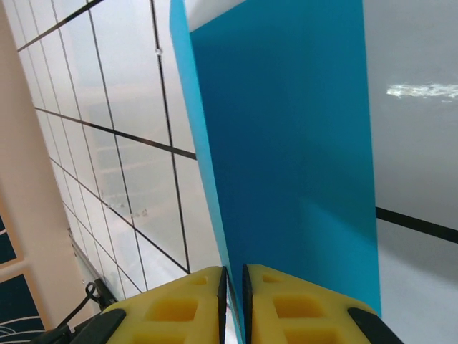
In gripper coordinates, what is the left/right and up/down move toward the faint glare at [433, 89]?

Shift 5.1 centimeters to the right and 6.0 centimeters up.

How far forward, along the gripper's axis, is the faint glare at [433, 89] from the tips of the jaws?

Looks like 0.7 centimeters.

